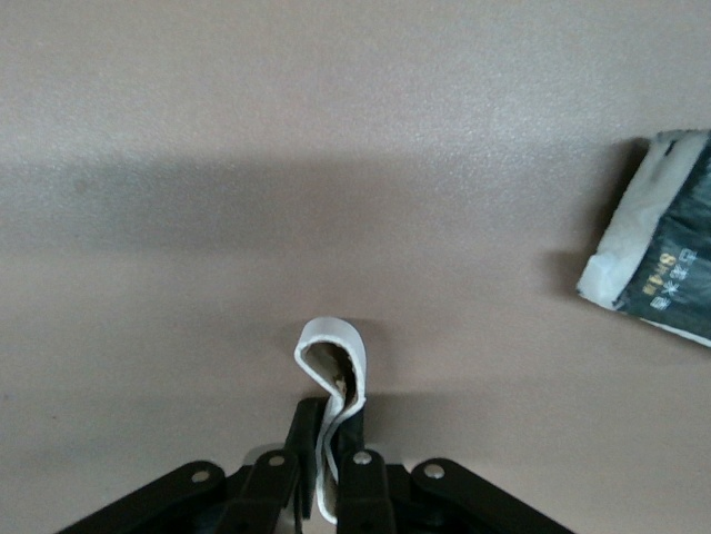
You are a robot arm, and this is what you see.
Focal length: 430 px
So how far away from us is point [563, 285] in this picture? 14.2 cm
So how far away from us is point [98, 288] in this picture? 14.7 cm
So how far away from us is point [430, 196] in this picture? 13.7 cm
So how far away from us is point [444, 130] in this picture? 13.2 cm
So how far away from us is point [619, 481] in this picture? 15.8 cm
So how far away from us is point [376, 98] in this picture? 13.1 cm
